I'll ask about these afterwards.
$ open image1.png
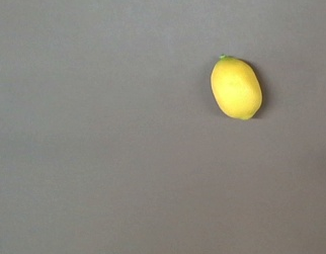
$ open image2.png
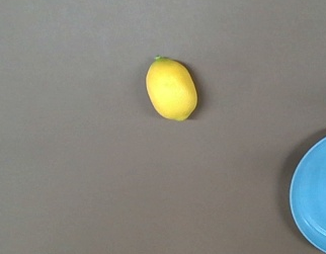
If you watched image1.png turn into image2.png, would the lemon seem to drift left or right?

Left

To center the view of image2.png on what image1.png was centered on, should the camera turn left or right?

Left

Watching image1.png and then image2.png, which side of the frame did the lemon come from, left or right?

Right

